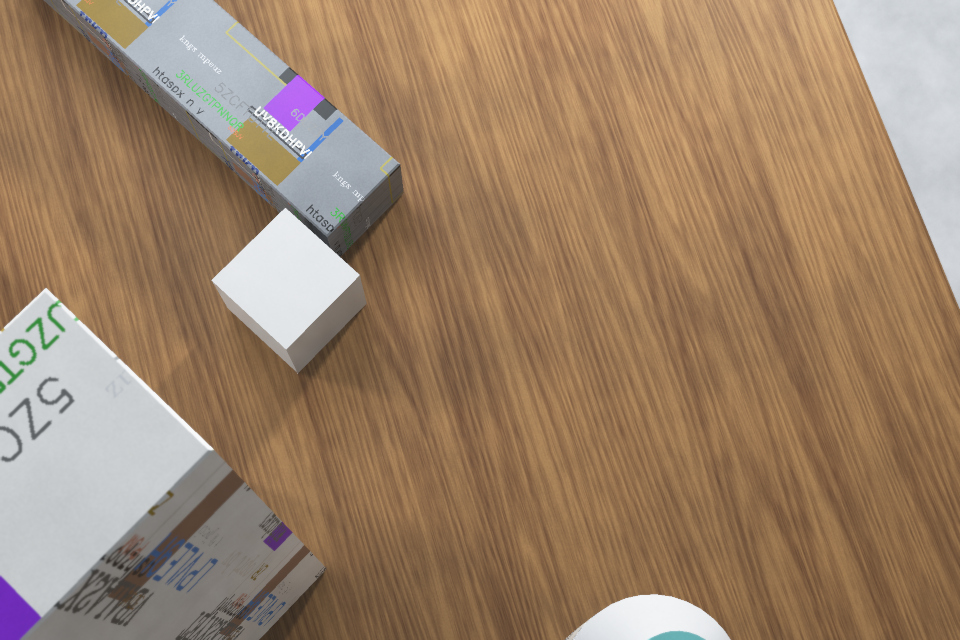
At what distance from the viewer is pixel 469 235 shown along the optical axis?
2.161ft

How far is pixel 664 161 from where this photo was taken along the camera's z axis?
26.33 inches

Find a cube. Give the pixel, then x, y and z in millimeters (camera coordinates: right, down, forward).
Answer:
[291, 290], at (-78, -12, 606)

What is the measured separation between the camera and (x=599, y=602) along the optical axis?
0.617m

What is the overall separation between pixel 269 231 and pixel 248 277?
22 mm

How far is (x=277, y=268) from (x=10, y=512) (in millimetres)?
281

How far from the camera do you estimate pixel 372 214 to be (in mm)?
648

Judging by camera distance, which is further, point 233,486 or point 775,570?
point 775,570

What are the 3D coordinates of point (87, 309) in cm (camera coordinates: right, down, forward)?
(-17.4, -0.5, 64.8)

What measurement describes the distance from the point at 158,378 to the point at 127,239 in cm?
6.6

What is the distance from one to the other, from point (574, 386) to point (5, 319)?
0.828ft

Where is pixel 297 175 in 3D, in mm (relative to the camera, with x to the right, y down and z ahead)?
(-78, -62, 626)

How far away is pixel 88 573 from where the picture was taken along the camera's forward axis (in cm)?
33.4

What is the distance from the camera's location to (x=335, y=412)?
0.637m

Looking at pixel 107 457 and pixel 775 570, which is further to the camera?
pixel 775 570

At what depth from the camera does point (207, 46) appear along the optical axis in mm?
641

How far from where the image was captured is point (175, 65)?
0.638 meters

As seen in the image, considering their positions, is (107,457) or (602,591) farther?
(602,591)
